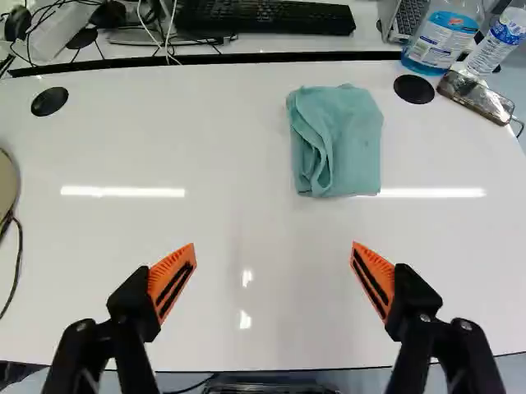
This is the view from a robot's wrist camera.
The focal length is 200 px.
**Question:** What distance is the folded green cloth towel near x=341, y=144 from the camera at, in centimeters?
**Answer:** 35.4

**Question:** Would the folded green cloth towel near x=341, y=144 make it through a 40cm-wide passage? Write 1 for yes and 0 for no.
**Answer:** 1

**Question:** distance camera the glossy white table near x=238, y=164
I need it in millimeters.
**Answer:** 371

